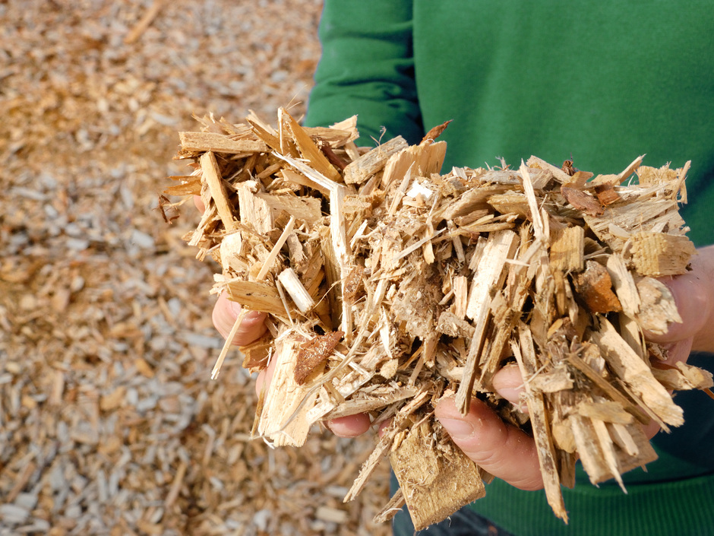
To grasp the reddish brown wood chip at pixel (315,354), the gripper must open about 13 mm.
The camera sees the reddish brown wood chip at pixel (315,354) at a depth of 290 mm.
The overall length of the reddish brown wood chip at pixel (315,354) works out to 30 mm.
